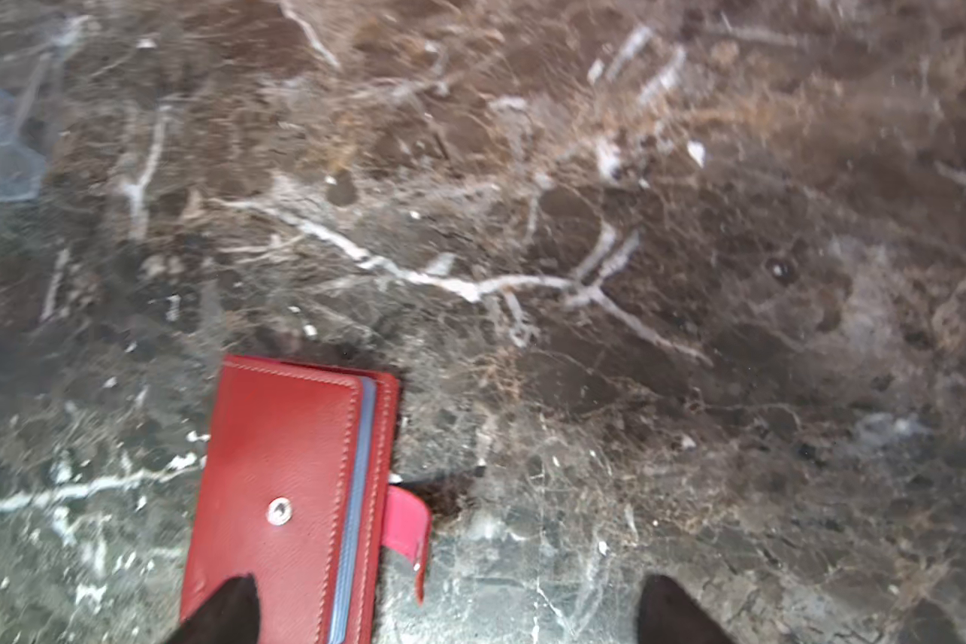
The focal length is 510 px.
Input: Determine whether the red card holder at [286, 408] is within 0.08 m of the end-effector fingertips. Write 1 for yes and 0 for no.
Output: 0
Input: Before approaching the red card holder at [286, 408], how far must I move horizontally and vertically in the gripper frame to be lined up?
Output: 0.065 m to the left, 0.037 m down
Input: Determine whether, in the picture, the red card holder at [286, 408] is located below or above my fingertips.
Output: above
